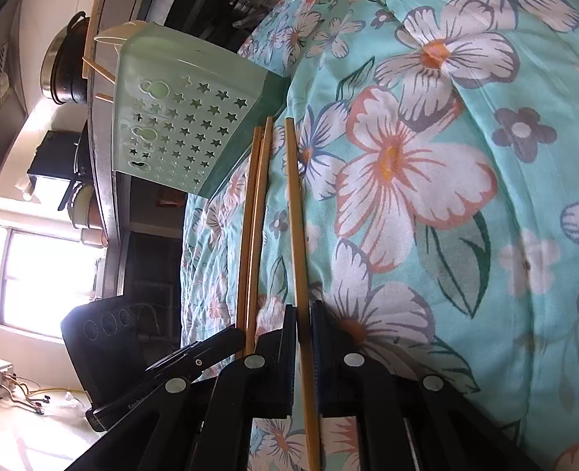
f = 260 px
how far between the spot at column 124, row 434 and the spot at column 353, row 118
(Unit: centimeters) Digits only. 14.6
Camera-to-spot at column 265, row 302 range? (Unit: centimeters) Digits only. 16.0
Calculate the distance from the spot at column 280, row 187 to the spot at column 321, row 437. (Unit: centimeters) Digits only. 14.7
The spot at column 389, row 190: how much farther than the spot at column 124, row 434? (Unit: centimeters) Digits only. 4.4
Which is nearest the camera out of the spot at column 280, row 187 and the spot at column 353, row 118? spot at column 353, row 118
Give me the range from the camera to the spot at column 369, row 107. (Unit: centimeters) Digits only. 9.9
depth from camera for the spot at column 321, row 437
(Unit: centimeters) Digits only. 9.7
